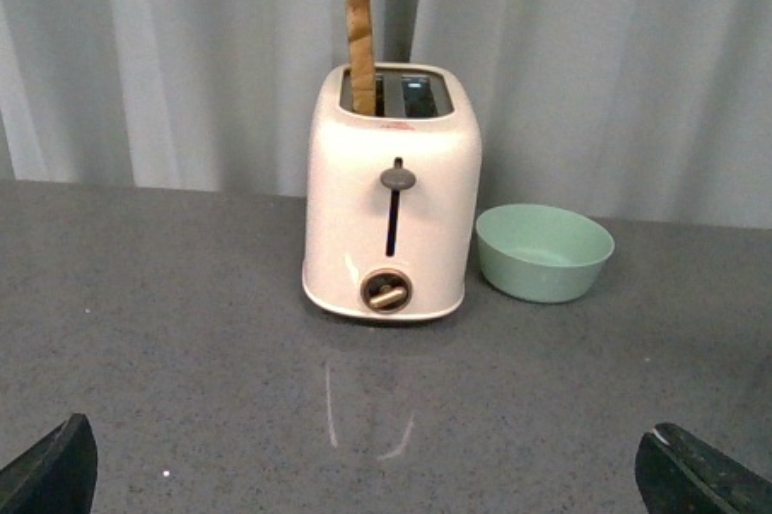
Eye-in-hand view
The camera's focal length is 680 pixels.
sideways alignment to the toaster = Right: 6 centimetres
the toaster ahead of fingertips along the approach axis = 36 centimetres
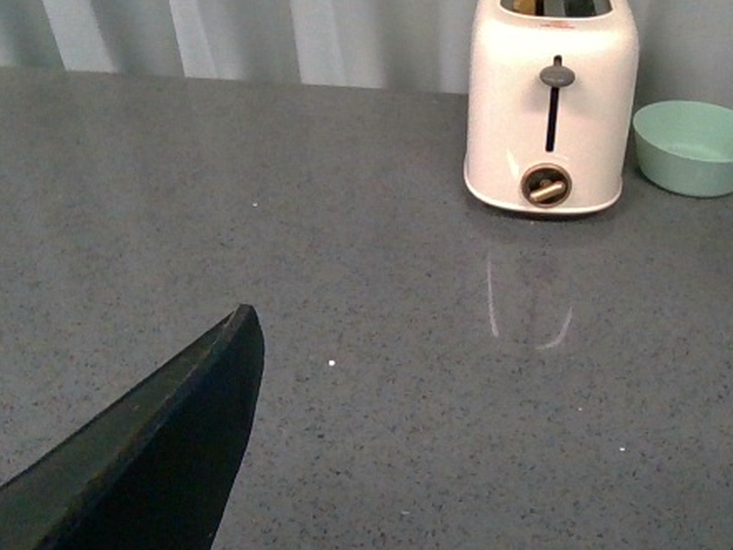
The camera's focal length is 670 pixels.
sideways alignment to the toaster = Right: 6 centimetres
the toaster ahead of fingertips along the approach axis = 37 centimetres
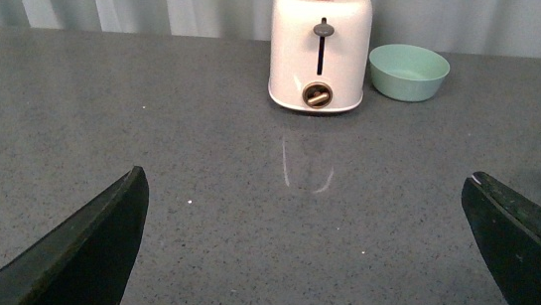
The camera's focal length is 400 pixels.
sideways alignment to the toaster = Right: 6 centimetres
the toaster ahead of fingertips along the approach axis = 37 centimetres
